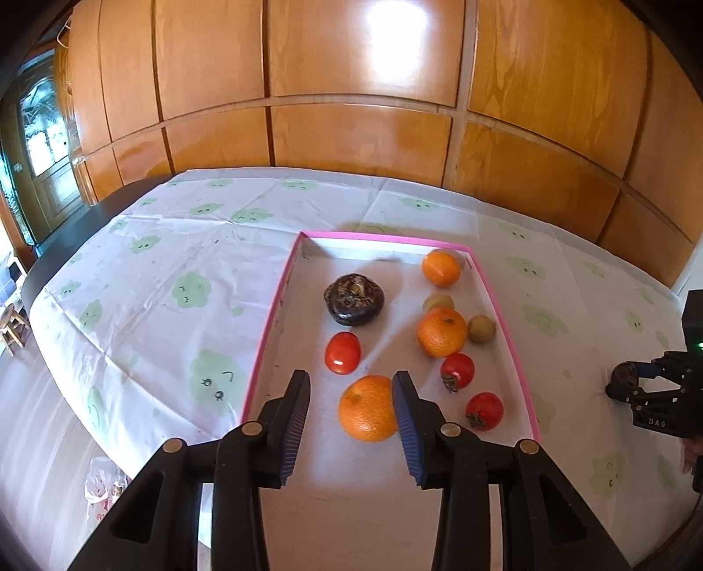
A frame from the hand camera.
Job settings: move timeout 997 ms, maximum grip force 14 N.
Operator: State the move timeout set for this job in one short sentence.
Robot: The move timeout is 997 ms.
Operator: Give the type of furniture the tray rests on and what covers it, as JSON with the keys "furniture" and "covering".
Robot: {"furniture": "table", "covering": "tablecloth"}
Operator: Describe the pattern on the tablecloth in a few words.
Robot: Pale green cartoon cloud-like shapes on white
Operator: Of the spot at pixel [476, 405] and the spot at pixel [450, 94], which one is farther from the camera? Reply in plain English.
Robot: Depth comparison of the spot at pixel [450, 94] and the spot at pixel [476, 405]: the farther is the spot at pixel [450, 94].
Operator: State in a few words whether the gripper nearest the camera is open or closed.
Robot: It is open
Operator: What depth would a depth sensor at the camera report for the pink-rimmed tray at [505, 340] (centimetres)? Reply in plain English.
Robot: The estimated depth of the pink-rimmed tray at [505, 340] from the camera is 18.9 centimetres.
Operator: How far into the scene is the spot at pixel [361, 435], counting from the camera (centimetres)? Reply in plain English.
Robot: The range from the camera to the spot at pixel [361, 435] is 13.8 centimetres.
